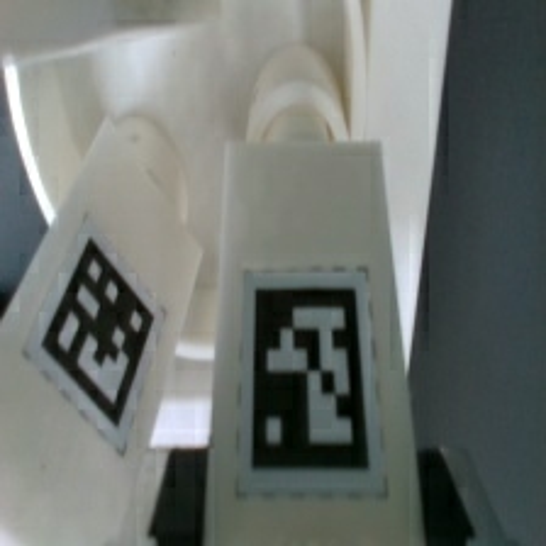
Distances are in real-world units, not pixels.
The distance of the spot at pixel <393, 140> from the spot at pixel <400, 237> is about 2.0cm.
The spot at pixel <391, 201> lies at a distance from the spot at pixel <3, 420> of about 10.2cm.
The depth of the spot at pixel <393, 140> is 11.1cm.
